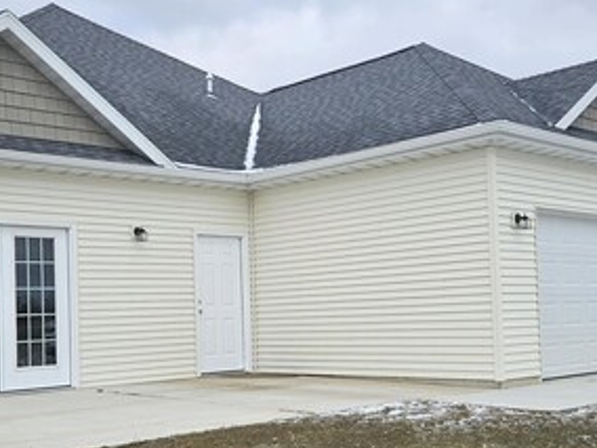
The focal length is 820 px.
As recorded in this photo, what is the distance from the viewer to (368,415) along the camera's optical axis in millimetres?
7203

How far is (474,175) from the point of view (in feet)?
33.1

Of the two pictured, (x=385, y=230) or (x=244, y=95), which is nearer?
(x=385, y=230)

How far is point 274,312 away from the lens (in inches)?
489

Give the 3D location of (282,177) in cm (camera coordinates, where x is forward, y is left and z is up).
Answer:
(1205, 23, 66)

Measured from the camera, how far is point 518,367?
9855mm

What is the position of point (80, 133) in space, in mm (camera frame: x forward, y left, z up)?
(11141, 2926, 1204)

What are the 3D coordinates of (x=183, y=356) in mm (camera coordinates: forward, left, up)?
(11685, 1647, -1911)

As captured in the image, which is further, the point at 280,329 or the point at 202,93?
the point at 202,93

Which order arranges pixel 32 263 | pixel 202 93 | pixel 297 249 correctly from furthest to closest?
pixel 202 93, pixel 297 249, pixel 32 263

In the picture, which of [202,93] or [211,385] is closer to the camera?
[211,385]

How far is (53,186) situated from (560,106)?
709cm

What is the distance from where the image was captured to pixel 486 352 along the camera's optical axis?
32.0 feet

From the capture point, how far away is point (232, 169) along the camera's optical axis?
12665 millimetres

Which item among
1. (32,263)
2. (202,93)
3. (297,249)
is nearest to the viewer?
(32,263)

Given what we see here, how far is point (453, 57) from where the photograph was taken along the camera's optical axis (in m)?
13.8

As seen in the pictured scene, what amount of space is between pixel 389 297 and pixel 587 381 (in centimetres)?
269

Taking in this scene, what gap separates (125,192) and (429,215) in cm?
412

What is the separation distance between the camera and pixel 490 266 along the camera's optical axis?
979 cm

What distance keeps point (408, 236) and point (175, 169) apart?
3.37 metres

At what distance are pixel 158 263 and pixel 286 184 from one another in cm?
225

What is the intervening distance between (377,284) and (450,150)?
2095 millimetres

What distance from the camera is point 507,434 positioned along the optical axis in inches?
238
